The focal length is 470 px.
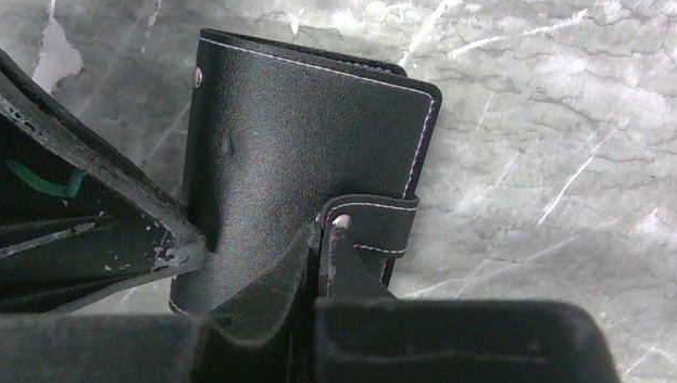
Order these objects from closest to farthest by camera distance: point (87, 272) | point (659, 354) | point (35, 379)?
point (35, 379), point (87, 272), point (659, 354)

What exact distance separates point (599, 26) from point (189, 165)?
0.486 feet

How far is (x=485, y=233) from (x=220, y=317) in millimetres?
126

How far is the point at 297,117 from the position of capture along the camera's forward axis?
0.498ft

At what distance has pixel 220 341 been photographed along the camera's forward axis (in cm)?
4.0

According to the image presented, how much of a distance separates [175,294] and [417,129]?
10.9cm

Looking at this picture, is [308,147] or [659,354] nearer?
[308,147]

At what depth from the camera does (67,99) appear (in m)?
0.172

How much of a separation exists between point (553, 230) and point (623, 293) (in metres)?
0.040

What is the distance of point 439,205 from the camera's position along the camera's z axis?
0.176 meters

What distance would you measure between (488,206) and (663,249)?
0.069 meters

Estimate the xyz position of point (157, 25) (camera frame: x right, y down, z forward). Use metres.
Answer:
(-0.063, -0.058, 0.163)

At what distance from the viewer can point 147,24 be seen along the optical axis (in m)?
0.163

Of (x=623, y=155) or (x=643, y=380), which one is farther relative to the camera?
(x=643, y=380)

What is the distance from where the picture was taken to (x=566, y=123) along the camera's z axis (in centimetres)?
16.5

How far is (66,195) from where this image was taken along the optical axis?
118mm

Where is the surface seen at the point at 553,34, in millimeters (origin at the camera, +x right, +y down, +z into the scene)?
(73, -53, 156)

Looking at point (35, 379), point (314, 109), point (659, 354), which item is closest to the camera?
point (35, 379)

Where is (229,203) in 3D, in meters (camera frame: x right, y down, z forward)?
(-0.037, 0.004, 0.162)

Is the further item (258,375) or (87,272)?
(87,272)

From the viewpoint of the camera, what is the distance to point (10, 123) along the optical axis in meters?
0.103

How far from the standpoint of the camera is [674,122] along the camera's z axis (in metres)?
0.163
